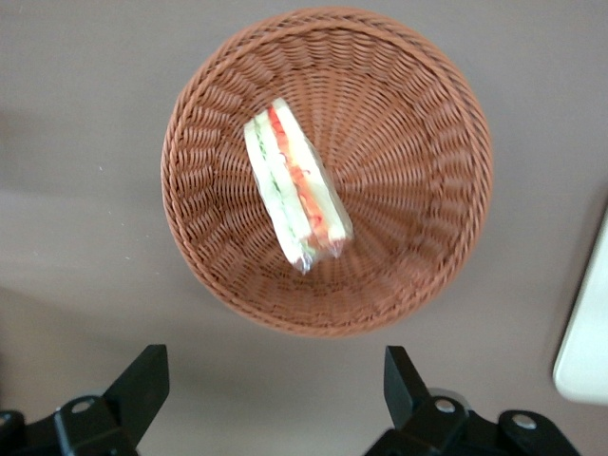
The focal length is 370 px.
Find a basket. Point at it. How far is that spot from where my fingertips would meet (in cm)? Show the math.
Where the fingertips would meet: pixel (279, 351), depth: about 16.3 cm
Basket: pixel (417, 238), depth: about 37.3 cm
Ahead = object depth - fingertip depth = 37.3 - 16.3 = 21.0 cm
Right of the fingertips: about 12.4 cm
Down from the fingertips: about -4.6 cm
Total distance = sqrt(ahead^2 + right^2 + down^2) = sqrt(21.0^2 + 12.4^2 + (-4.6)^2) = 24.8 cm
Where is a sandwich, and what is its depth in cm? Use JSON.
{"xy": [295, 185], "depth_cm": 28.0}
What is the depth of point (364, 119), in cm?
34.6
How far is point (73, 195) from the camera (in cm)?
38.9
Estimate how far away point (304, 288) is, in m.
0.393
